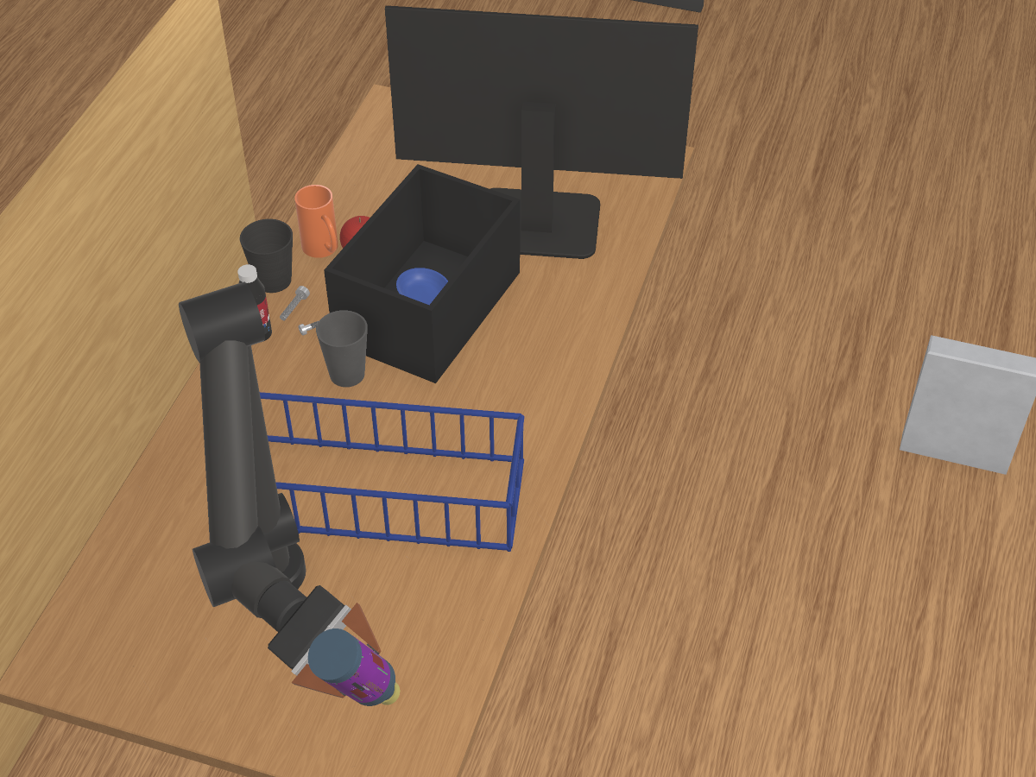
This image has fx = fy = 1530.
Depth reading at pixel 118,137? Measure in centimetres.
280
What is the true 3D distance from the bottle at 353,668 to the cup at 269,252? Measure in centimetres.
118
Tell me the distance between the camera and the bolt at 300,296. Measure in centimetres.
264
